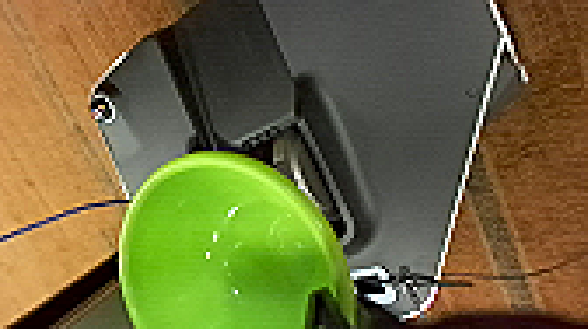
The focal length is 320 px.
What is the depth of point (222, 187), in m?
0.144
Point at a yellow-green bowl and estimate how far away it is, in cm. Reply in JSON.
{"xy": [218, 253], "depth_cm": 16.2}
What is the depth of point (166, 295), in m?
0.154
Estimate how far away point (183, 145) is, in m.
0.540
